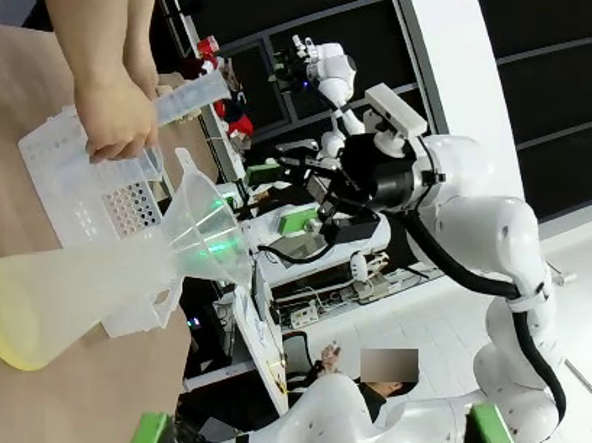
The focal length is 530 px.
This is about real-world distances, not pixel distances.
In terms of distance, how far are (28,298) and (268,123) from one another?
4117 mm

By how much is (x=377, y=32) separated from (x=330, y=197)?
4.080 m

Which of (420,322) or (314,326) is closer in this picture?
(420,322)

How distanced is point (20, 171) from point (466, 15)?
4215mm

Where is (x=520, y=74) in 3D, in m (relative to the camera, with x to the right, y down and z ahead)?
(2.061, -1.412, 4.473)

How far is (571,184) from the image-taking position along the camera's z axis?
4.916 m

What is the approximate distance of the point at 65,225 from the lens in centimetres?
57.3

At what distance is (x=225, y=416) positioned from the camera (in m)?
2.523

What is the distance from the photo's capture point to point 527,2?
4.235 m

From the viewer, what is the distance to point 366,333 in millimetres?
4642

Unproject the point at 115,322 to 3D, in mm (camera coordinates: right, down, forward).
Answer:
(-223, 119, 609)

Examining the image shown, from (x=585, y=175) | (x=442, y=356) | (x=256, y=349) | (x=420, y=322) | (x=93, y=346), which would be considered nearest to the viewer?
(x=93, y=346)

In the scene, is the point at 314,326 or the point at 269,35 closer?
the point at 269,35

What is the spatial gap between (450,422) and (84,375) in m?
0.568

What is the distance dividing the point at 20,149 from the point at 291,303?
468.2cm

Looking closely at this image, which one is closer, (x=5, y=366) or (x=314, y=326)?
(x=5, y=366)

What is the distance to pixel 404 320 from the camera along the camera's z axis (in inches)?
181.85

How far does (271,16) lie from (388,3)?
3.237 feet

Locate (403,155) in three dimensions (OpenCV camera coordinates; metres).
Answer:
(0.119, -0.075, 0.576)

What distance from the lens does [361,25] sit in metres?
4.214

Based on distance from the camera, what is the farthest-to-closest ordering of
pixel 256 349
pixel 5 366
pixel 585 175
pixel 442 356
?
pixel 585 175
pixel 442 356
pixel 256 349
pixel 5 366

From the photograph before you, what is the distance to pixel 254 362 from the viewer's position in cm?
203.9

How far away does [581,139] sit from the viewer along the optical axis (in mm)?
4754
